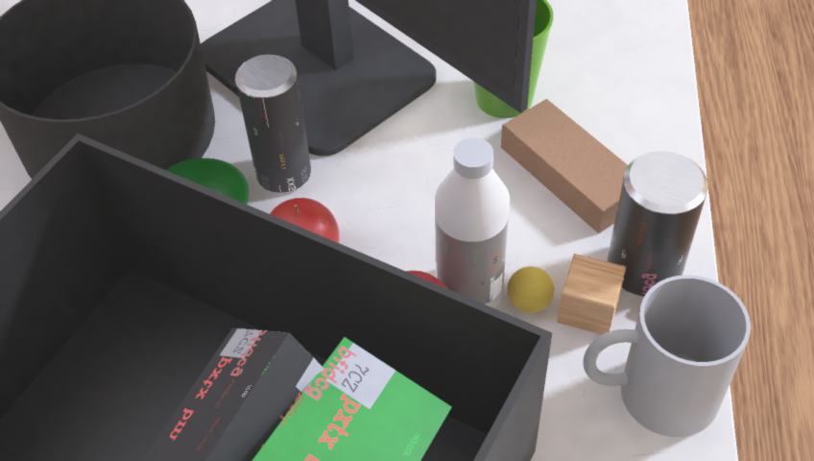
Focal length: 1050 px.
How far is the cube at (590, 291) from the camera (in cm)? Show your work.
Real span ≈ 6.0 cm
Endpoints: (581, 329), (599, 260)
Span in the image = sqrt((599 - 581)^2 + (329 - 260)^2) = 71 px
Distance from the camera = focal length * real span / span in the image = 1050 * 6.0 / 71 = 88.7 cm
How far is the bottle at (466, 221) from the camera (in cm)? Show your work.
Real span ≈ 5.6 cm
Endpoints: (435, 219), (507, 224)
Span in the image = sqrt((507 - 435)^2 + (224 - 219)^2) = 72 px
Distance from the camera = focal length * real span / span in the image = 1050 * 5.6 / 72 = 81.7 cm
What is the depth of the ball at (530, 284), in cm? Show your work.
Real span ≈ 3.9 cm
Endpoints: (530, 266), (530, 312)
Span in the image = 312 - 266 = 46 px
Distance from the camera = focal length * real span / span in the image = 1050 * 3.9 / 46 = 89.0 cm
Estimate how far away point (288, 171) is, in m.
0.970
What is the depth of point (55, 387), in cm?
86.9
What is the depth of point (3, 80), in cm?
100.7
